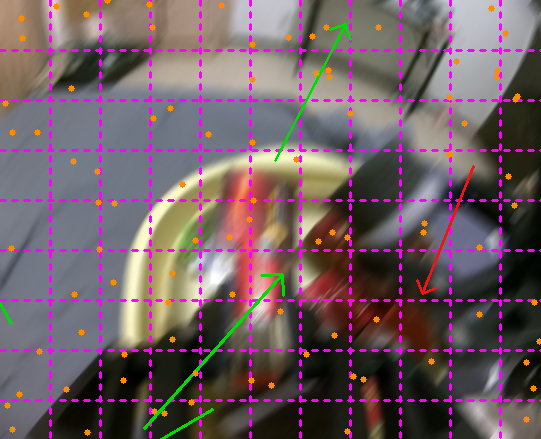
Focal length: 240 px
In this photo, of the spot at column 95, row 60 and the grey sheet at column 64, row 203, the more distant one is the spot at column 95, row 60.
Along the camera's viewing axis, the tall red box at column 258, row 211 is 15.1 cm out.
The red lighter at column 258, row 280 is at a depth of 11.9 cm.
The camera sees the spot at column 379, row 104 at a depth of 136.6 cm.
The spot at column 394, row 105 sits 142.7 cm from the camera.
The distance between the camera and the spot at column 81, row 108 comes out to 21.3 cm.
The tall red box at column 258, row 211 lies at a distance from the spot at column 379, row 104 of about 164.8 cm.
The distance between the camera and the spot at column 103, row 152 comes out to 19.7 cm.
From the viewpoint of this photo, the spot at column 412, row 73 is 141.4 cm away.
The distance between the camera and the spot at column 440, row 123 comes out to 148.1 cm.
